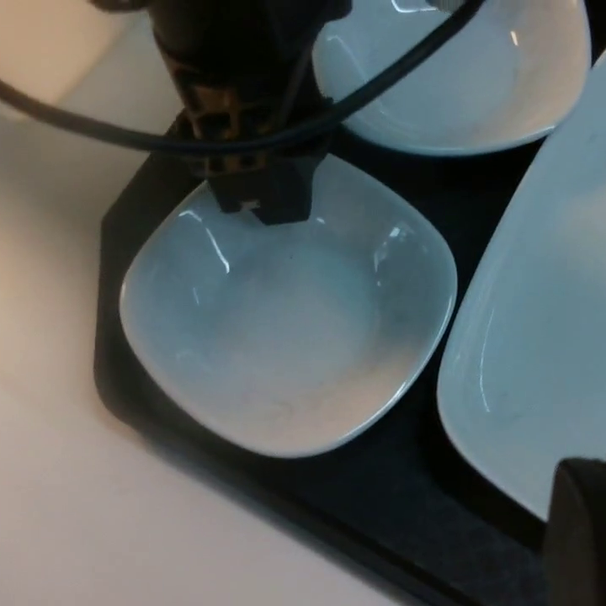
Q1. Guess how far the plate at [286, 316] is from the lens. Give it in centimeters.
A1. approximately 33.5 cm

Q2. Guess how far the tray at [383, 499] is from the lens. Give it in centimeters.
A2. approximately 30.6 cm

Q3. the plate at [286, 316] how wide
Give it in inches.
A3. approximately 5.0 in

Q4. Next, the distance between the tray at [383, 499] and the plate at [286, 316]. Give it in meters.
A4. approximately 0.088 m

